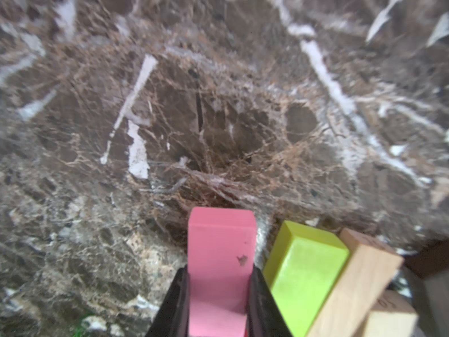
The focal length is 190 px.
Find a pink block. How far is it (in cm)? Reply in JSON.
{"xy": [222, 242], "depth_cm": 8.0}
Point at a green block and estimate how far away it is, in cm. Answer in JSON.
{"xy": [309, 254], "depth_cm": 9.4}
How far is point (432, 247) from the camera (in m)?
0.11
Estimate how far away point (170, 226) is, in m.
0.11
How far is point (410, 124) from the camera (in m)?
0.09
